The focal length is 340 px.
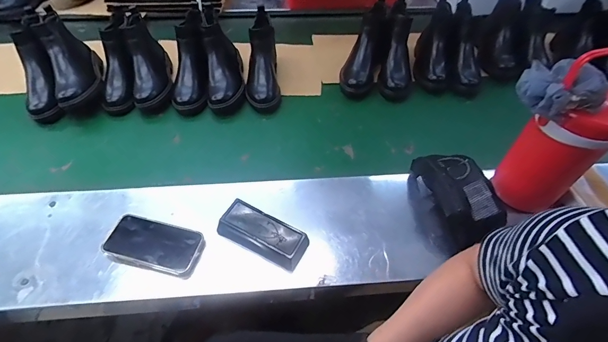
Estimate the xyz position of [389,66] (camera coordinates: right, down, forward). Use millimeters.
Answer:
(224, -274, 902)

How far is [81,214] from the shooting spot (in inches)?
26.06

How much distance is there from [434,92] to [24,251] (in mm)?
980

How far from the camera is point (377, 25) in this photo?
88.9 cm

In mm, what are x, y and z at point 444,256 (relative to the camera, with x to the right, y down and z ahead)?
(251, 152, 615)

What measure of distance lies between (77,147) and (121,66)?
0.234 metres

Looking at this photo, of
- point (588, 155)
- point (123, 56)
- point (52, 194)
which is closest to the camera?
point (588, 155)

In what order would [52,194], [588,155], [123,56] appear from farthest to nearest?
[123,56] > [52,194] > [588,155]

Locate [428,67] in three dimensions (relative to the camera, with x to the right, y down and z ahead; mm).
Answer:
(335, -276, 922)

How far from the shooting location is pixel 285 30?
114.0cm

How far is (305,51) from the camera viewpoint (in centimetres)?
102.0

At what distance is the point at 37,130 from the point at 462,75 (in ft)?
3.542

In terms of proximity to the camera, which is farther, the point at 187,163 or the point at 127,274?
the point at 187,163

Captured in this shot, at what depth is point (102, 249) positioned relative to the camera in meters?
0.597

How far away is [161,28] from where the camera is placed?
3.870ft

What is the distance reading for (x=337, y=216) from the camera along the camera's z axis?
0.668 m

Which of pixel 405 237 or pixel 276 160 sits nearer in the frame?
pixel 405 237

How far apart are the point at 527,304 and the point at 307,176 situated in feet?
1.721

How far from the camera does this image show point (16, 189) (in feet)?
2.318

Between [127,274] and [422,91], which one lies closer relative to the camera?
[127,274]

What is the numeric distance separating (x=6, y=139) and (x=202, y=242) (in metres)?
0.591

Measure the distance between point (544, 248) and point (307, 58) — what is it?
2.874ft

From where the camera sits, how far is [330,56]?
3.379 ft
